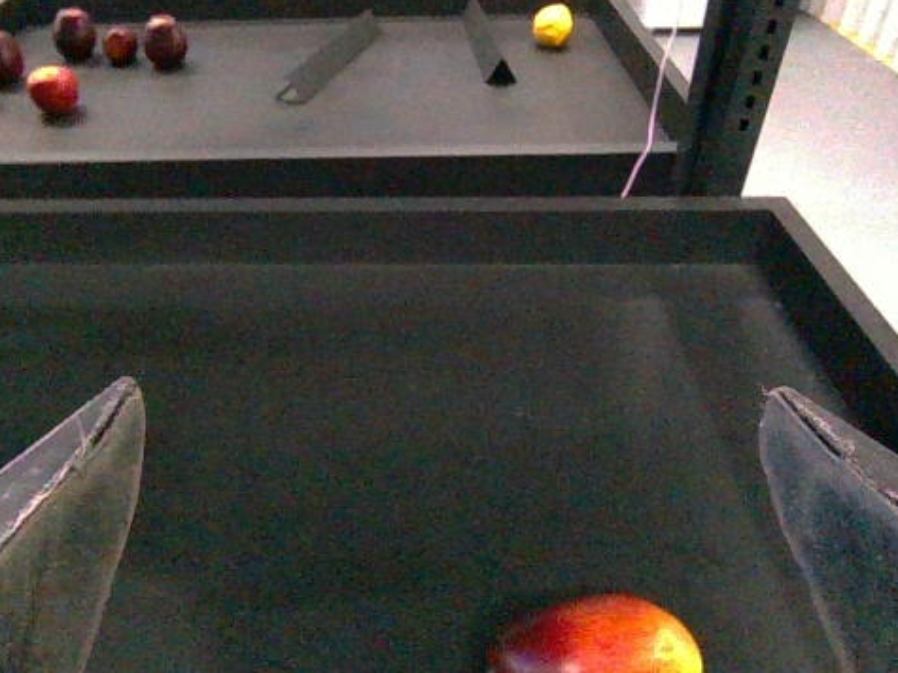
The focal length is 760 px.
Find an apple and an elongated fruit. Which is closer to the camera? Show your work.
Apple: at (51, 84), depth: about 109.1 cm
Elongated fruit: at (613, 639), depth: about 41.9 cm
Comparison: 41.9 < 109.1
Answer: elongated fruit
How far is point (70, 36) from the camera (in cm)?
127.4
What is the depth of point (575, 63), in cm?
124.5
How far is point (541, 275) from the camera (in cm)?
78.8
